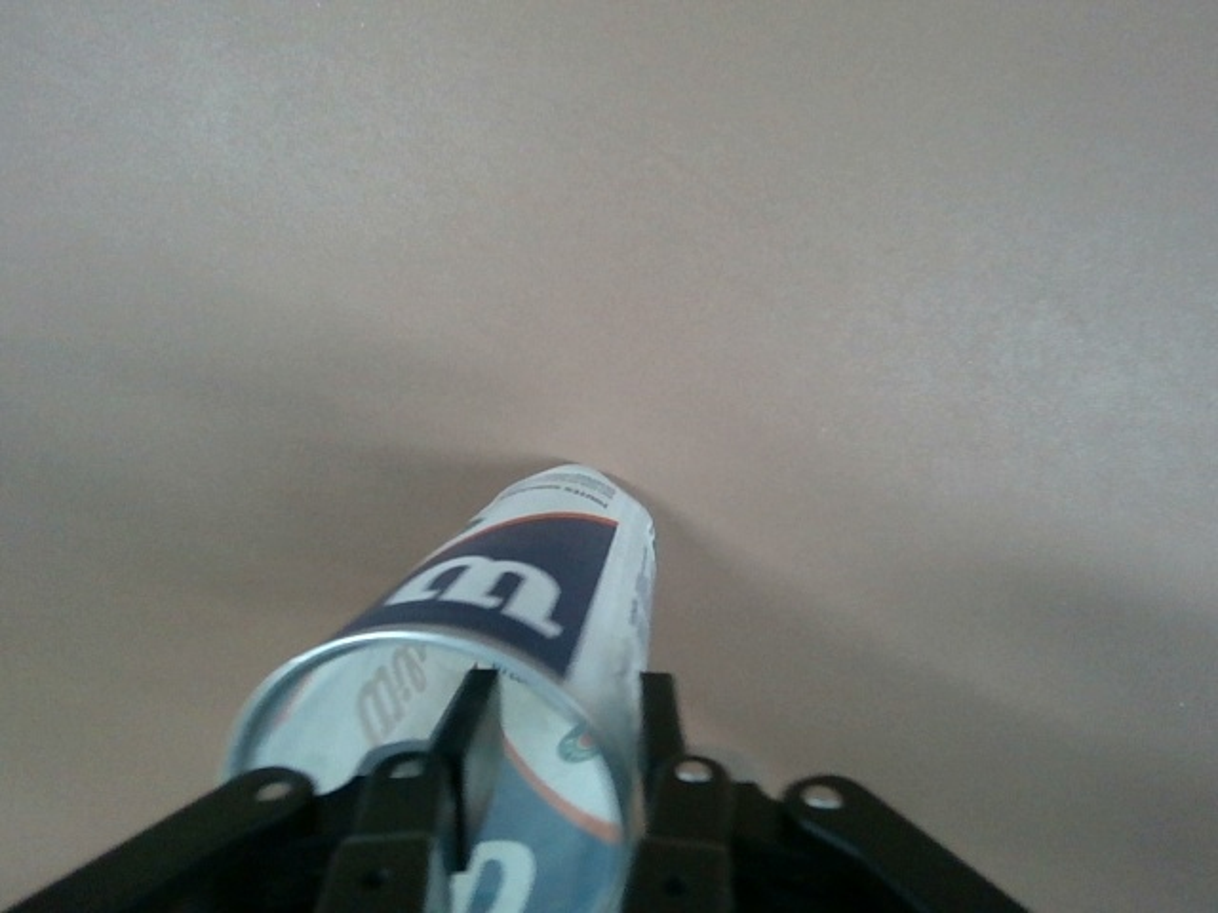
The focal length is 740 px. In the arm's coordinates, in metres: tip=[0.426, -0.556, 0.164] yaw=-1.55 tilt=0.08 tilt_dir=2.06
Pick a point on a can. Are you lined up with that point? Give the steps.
Can: pixel (535, 594)
Going straight down, the gripper lands at: (617, 556)
Error right in the picture ≈ -0.006 m
Error up in the picture ≈ 0.035 m (as if seen from straight overhead; perspective puts the point's pixel below the landing spot)
Picture right, in the arm's axes = (cos(yaw), sin(yaw)) = (cos(-1.55), sin(-1.55)) = (0.021, -1.000)
Picture up, in the arm's axes = (-sin(yaw), cos(yaw)) = (1.000, 0.021)
Move = error right × picture right + error up × picture up = -0.006 × (0.021, -1.000) + 0.035 × (1.000, 0.021) = (0.035, 0.007) m
Goal = tip + move = (0.426, -0.556) + (0.035, 0.007) = (0.461, -0.549) m
Distance to move = √(0.035² + 0.007²) = 0.036 m
Lined up (within 0.02 m)? 0.036 ≥ 0.02, so no
